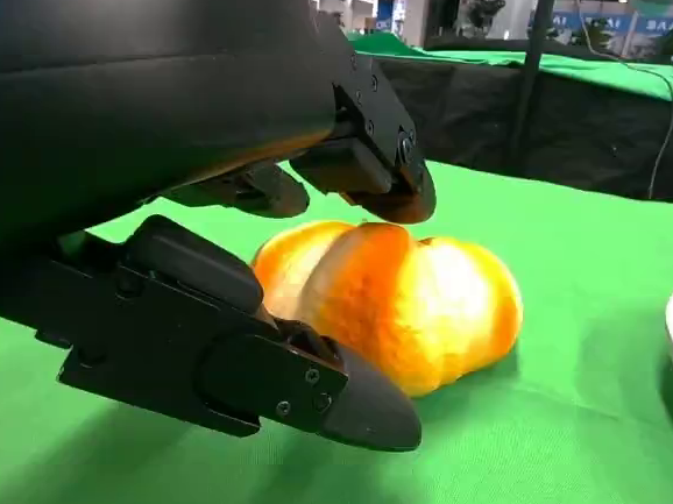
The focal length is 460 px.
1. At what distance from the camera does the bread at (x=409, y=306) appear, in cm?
13.0 cm
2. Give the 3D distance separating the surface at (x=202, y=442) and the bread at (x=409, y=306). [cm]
7.3 cm
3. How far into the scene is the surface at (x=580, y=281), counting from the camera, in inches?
9.8 in
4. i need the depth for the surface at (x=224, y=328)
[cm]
8.3 cm
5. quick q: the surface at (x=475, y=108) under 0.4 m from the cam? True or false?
false
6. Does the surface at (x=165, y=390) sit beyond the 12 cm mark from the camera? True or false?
false
